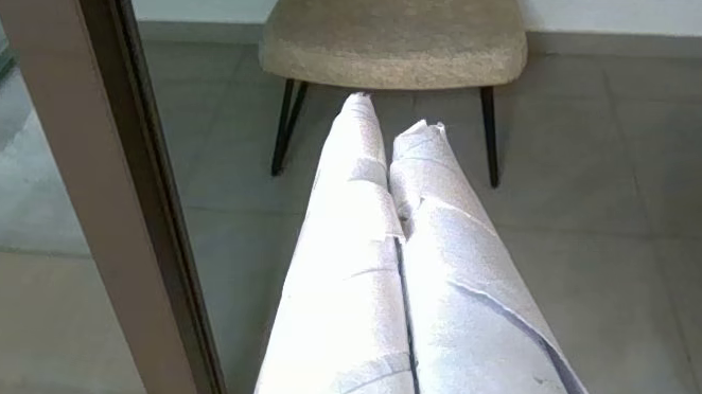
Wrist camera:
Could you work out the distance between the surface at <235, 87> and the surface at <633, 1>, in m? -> It's about 1.22 metres.
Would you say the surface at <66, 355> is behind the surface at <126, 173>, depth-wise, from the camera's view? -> Yes
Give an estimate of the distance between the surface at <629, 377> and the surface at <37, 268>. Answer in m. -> My estimate is 1.07 metres.
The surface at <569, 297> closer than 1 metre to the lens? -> No
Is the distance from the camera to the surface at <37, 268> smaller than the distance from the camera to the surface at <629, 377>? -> Yes
